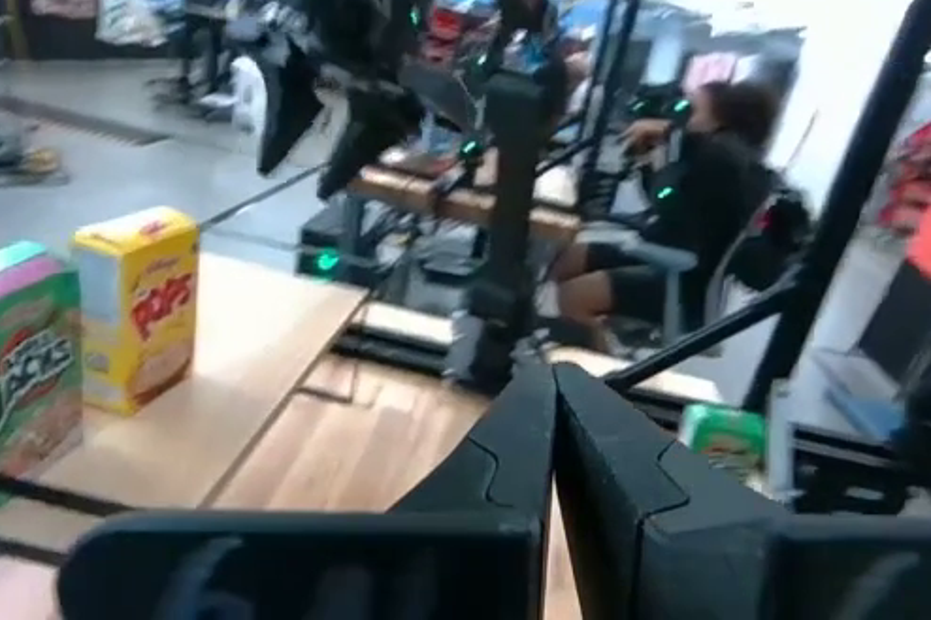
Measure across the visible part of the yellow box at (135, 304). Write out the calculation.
Actual size ~ 13.6 cm
Edges: (135, 213), (135, 411)
Size in the image = 411 - 213 = 198 px
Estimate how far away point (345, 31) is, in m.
0.39
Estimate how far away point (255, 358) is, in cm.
51.4
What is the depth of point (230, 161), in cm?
432.2
